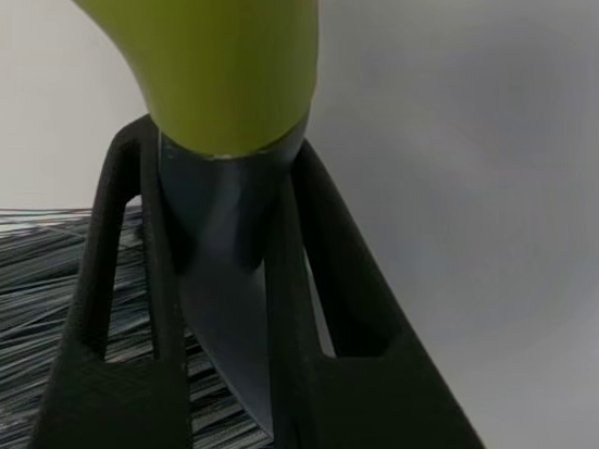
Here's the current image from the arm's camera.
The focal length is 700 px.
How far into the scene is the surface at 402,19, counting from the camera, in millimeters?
170 mm
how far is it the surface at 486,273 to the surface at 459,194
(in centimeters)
3.1 cm
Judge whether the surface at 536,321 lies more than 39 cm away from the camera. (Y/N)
N
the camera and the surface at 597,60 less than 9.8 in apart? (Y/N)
Y
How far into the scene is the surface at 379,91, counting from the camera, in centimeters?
18.6 cm
